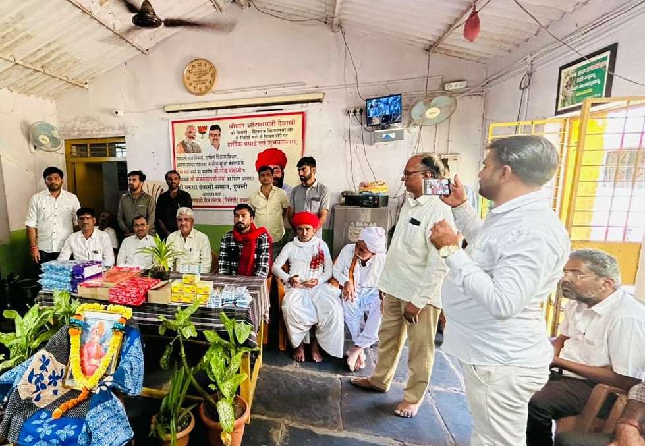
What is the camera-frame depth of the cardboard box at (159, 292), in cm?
179.1
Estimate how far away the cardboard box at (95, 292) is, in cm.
182.1
